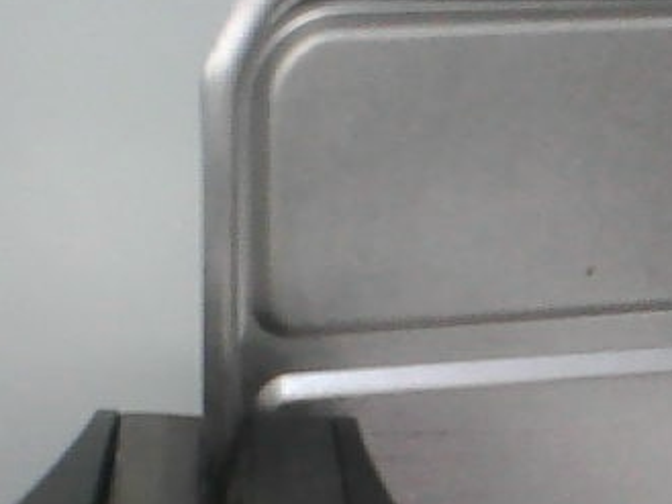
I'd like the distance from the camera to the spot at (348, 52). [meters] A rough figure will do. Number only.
0.12
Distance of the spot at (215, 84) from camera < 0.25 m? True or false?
True.
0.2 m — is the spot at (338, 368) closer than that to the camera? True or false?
True.
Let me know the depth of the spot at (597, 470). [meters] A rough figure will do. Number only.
0.14
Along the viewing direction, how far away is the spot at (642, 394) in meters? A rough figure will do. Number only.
0.14
